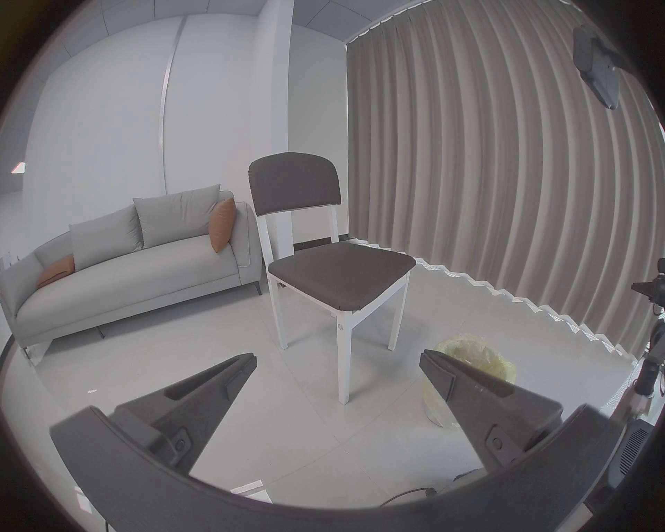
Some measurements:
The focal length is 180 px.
Looking at this photo, is the surface at (x=345, y=270) farther from the camera than the surface at (x=335, y=183)?
no
Tell me if the surface at (x=302, y=187) is farther away than the surface at (x=371, y=180).
no
At what distance from the camera does the surface at (x=394, y=165) appear? Roughly is fine.
around 165 centimeters
Work out how far the surface at (x=492, y=278) is from the surface at (x=394, y=170). Roughly is fine.
around 138 centimeters
